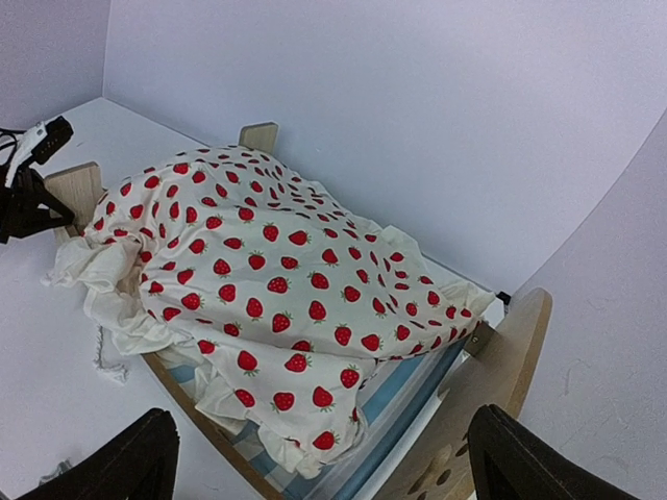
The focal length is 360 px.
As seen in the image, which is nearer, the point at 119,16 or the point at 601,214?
the point at 601,214

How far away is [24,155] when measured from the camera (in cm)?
27.9

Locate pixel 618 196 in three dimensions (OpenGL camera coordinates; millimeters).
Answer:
(540, 100, -504)

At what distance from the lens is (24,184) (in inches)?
11.33

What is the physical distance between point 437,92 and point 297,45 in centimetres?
27.0

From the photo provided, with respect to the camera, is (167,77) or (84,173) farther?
(167,77)

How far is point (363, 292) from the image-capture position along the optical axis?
36.3 centimetres

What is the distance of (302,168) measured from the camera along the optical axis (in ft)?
2.43

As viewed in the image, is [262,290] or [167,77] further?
[167,77]

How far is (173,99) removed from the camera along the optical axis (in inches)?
28.96

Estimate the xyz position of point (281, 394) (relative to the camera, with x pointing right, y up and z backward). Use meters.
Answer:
(-0.038, -0.122, -0.287)

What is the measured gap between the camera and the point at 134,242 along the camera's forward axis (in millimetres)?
349

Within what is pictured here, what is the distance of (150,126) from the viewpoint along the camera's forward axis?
0.73 m

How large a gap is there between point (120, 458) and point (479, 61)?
654mm

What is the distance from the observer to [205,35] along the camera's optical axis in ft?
2.05

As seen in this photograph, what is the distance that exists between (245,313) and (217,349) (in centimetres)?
4.2

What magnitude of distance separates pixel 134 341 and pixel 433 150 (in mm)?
573
